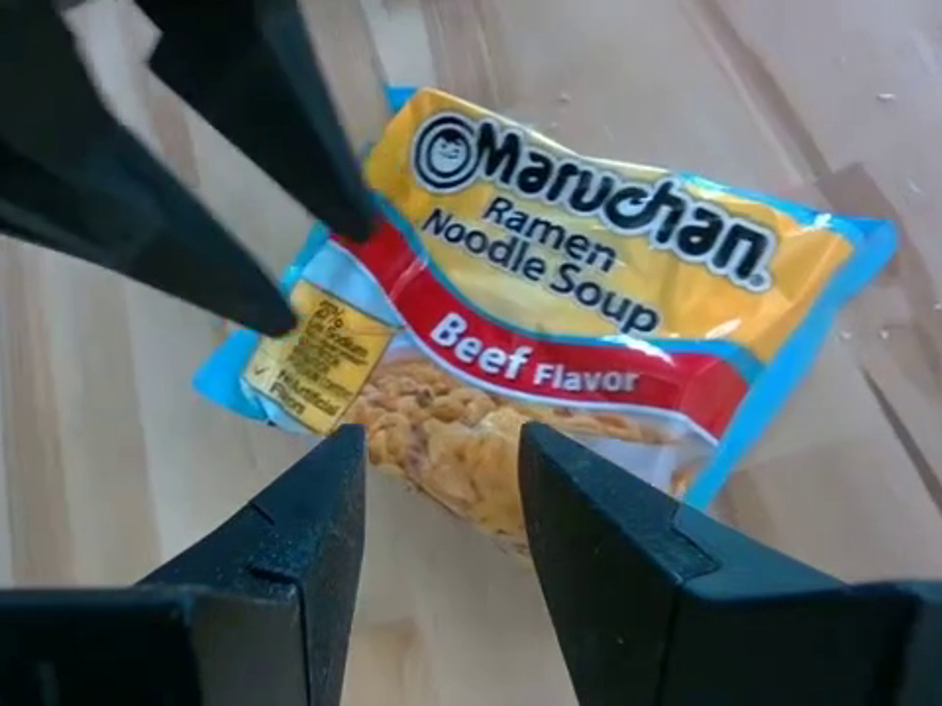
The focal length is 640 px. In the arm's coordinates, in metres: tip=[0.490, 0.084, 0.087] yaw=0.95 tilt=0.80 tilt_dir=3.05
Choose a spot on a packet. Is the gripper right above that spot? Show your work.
Packet: at (599, 297)
Going straight down, the gripper lands at: (567, 497)
Error right in the image ≈ 0.019 m
Error up in the image ≈ 0.043 m
Image right, in the arm's axes = (cos(yaw), sin(yaw)) = (cos(0.95), sin(0.95)) = (0.582, 0.813)
Image up, in the arm's axes = (-sin(yaw), cos(yaw)) = (-0.813, 0.582)
Move = error right * image right + error up * image up = 0.019 * (0.582, 0.813) + 0.043 * (-0.813, 0.582) = (-0.024, 0.040) m
Goal = tip + move = (0.490, 0.084) + (-0.024, 0.040) = (0.466, 0.124) m
Length of the move = sqrt((-0.024)^2 + 0.040^2) = 0.047 m
Lined up (within 0.02 m)? 0.047 >= 0.02, so no
